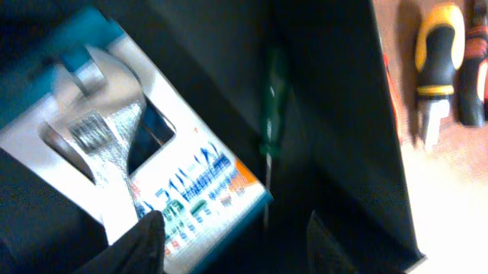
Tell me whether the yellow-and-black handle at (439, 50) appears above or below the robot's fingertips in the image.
Above
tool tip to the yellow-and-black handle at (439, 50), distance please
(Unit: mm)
Around 213 millimeters
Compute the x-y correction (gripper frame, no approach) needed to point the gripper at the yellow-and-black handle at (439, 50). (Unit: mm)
Right by 156 millimeters; up by 49 millimeters
